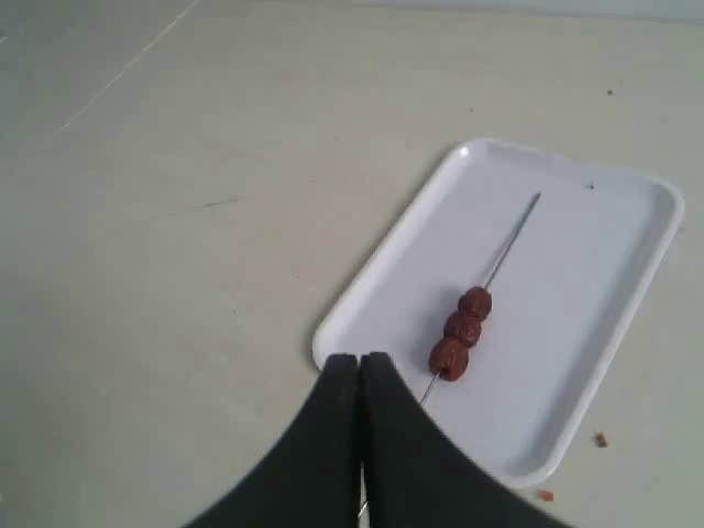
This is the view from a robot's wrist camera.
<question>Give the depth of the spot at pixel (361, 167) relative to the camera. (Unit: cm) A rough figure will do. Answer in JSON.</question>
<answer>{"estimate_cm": 53}</answer>
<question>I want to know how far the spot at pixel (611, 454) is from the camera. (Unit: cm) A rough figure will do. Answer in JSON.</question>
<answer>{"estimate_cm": 32}</answer>
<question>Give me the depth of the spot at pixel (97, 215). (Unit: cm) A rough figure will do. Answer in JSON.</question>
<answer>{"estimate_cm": 61}</answer>
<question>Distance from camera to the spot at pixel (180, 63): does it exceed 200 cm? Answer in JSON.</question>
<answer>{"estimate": false}</answer>
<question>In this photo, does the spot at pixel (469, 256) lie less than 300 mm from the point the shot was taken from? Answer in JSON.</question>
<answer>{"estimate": false}</answer>
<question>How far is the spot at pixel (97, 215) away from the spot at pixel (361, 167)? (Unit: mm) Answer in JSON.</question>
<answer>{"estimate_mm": 306}</answer>
